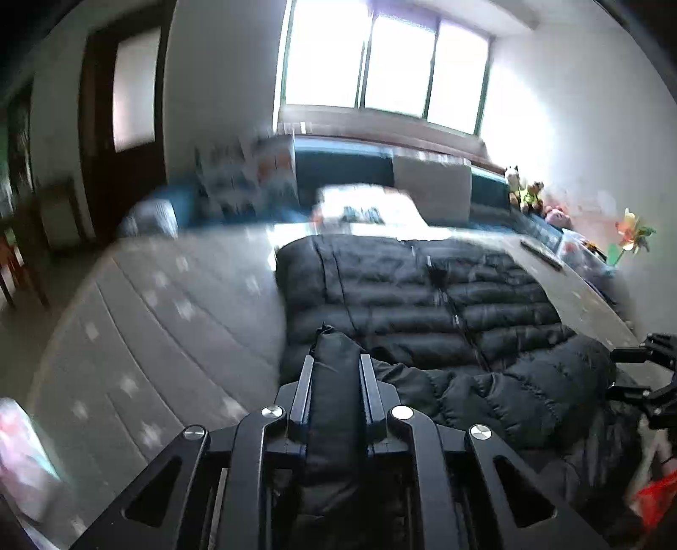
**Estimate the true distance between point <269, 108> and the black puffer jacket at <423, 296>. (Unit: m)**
~1.681 m.

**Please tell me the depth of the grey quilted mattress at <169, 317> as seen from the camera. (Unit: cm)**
~28.5 cm.

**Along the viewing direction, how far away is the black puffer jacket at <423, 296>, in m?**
~0.329 m.

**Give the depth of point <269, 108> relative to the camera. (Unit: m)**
~1.347 m.

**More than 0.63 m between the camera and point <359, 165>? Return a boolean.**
True

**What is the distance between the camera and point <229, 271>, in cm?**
~36.9 cm.

